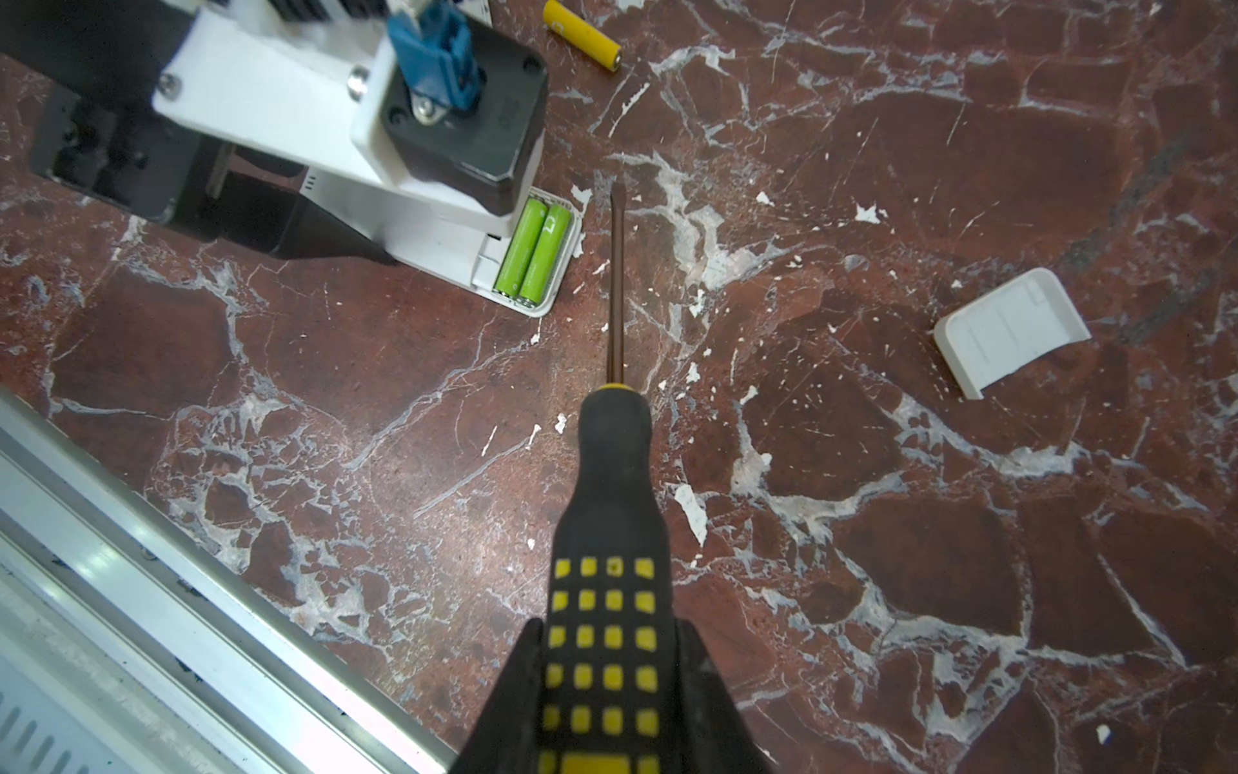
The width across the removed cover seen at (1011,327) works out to 38 mm.
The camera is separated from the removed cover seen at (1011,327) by 197 mm.
